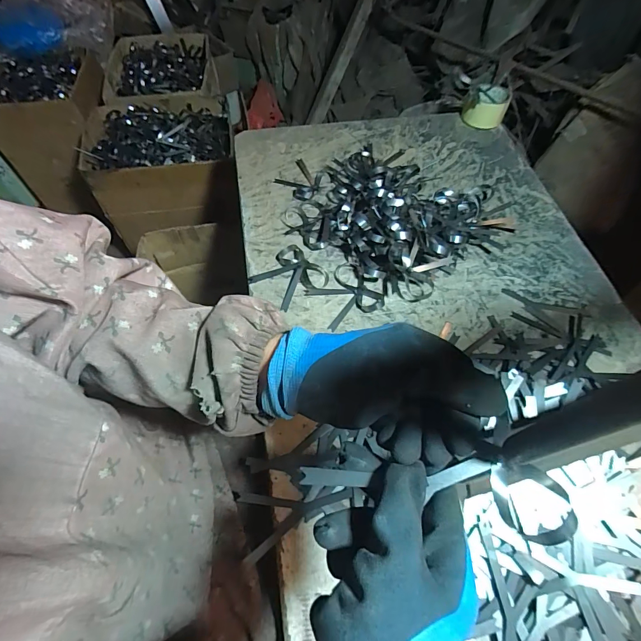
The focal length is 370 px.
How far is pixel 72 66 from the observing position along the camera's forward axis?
1171 millimetres

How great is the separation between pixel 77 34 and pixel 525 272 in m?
1.504

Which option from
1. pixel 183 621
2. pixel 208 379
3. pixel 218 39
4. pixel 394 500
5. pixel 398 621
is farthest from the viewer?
pixel 218 39

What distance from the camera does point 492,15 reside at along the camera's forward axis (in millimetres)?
1346

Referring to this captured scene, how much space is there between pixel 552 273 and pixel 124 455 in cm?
60.9

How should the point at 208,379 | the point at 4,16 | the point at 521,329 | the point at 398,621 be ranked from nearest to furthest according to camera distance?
the point at 398,621 → the point at 208,379 → the point at 521,329 → the point at 4,16

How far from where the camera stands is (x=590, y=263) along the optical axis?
0.584 metres

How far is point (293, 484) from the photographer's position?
1.356 feet

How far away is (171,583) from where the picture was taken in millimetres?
329

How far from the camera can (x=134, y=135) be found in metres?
0.967

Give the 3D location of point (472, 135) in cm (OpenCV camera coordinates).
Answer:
(30.1, -36.8, 73.5)

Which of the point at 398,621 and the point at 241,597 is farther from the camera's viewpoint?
the point at 241,597

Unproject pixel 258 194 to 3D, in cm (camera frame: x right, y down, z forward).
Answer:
(-10.5, -21.2, 62.4)

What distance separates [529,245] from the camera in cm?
59.6

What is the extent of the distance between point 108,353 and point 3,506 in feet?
0.318

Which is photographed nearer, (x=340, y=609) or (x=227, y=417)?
(x=340, y=609)

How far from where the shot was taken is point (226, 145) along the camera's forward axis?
1.014 metres

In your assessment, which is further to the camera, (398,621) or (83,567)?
(83,567)

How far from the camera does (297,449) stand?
17.09 inches

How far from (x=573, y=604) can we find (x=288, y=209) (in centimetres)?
59.0

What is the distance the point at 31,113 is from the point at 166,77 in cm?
40.5

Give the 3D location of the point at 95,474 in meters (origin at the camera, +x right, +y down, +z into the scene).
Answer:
(-0.154, 0.106, 0.253)

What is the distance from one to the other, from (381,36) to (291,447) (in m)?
1.932
